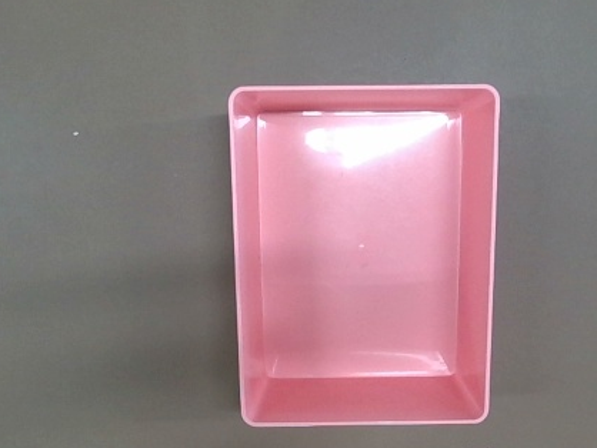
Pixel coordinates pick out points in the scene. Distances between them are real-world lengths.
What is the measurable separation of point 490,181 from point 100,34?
16.58 inches

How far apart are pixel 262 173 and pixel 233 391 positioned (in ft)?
0.822

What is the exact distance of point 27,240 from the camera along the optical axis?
24.62 inches

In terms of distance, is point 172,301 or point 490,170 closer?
point 490,170

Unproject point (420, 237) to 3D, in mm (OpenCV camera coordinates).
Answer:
(134, 15, 599)

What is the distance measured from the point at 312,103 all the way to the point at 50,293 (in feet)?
1.173

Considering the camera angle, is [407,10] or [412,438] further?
[412,438]

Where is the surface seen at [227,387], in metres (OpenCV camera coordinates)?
(-0.081, 0.188, 0.630)

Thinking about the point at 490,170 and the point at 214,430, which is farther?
the point at 214,430

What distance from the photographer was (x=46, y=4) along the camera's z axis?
596 millimetres

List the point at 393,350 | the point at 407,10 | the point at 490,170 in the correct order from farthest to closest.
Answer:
the point at 393,350 → the point at 407,10 → the point at 490,170

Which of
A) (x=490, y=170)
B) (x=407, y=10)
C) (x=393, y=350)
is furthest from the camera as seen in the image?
(x=393, y=350)

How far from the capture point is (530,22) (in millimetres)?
566

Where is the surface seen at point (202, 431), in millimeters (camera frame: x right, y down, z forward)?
(-112, 242, 638)

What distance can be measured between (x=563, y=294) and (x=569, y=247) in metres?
0.054

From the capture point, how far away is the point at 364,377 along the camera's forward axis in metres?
0.619

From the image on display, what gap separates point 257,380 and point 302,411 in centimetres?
6.4

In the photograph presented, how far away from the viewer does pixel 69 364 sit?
63.8 centimetres

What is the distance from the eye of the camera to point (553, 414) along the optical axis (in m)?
0.610

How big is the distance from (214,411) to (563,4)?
0.581 meters

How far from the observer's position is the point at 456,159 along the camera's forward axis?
1.927ft

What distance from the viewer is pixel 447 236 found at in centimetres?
59.6

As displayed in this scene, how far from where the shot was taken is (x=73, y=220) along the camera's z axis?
0.620 metres
